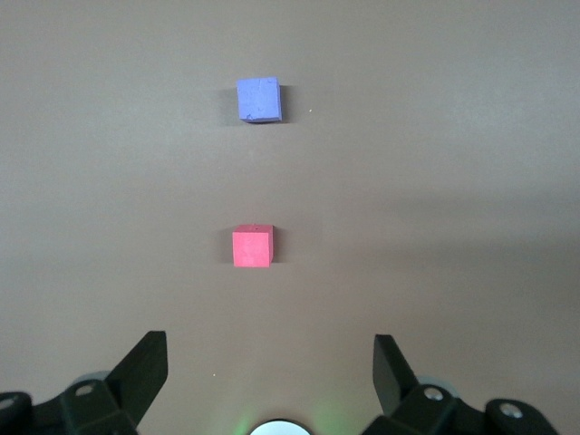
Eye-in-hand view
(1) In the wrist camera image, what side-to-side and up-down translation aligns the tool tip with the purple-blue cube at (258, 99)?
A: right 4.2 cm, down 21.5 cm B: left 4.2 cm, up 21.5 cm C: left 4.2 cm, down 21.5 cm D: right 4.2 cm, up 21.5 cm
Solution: B: left 4.2 cm, up 21.5 cm
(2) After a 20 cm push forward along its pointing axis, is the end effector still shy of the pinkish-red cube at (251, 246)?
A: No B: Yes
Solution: B: Yes
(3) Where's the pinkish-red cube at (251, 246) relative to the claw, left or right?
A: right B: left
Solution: B: left
